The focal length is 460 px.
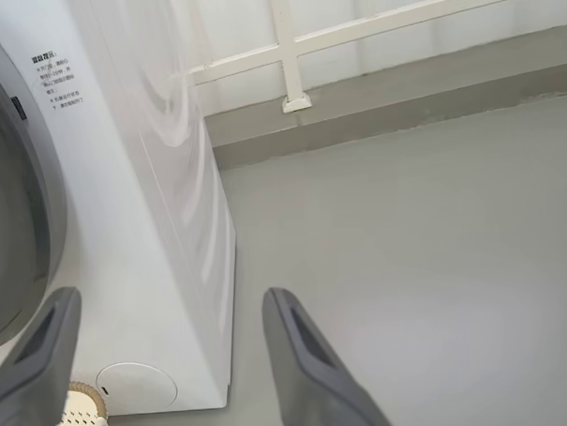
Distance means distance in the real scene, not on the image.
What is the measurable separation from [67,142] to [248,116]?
1.021 meters

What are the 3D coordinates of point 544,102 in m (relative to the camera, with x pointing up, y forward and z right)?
(0.239, 1.229, 0.564)

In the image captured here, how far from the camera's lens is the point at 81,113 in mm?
378

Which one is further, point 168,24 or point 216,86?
point 216,86

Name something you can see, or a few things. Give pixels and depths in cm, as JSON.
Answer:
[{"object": "white railing", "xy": [401, 16], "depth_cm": 129.1}, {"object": "door", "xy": [17, 199], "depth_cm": 37.7}]

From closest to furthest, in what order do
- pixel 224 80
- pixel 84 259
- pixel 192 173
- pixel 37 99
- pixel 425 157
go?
pixel 37 99
pixel 84 259
pixel 192 173
pixel 425 157
pixel 224 80

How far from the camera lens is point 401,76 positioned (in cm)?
138.1

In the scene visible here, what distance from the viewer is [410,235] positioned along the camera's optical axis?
0.909 m

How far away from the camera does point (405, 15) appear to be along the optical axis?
1.293 m

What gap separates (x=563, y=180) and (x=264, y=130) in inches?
25.33

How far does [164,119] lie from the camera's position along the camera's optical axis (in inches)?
21.97

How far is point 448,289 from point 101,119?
23.41 inches

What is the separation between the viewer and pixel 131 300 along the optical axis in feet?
1.604

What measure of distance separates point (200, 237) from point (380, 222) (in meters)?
0.443

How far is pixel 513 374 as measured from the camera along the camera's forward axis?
0.627 metres

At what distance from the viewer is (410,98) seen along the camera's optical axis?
1245 millimetres

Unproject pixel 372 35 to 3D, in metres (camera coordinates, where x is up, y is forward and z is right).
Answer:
(0.444, 1.309, 0.211)

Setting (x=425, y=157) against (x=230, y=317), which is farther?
(x=425, y=157)
